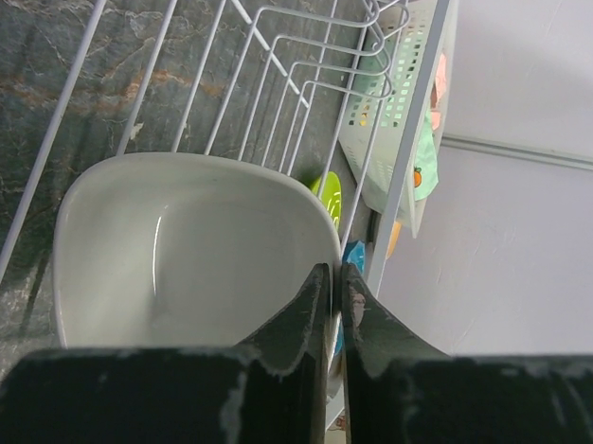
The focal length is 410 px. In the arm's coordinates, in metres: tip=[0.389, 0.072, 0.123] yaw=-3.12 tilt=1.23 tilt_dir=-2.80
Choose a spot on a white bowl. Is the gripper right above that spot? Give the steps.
White bowl: pixel (195, 235)
Where the gripper would land: (149, 224)
Offset right in the image ≈ 0.008 m
Offset up in the image ≈ -0.007 m
Image right, in the arm's axes = (cos(yaw), sin(yaw)) = (cos(-3.12), sin(-3.12)) = (-1.000, -0.022)
Image up, in the arm's axes = (-sin(yaw), cos(yaw)) = (0.022, -1.000)
Move = offset right × image right + offset up × image up = 0.008 × (-1.000, -0.022) + (-0.007) × (0.022, -1.000) = (-0.008, 0.007) m
New position = tip + move = (0.389, 0.072) + (-0.008, 0.007) = (0.381, 0.079) m
Distance to move = √((-0.008)² + 0.007²) = 0.011 m
Lined up (within 0.02 m)? 0.011 < 0.02, so yes
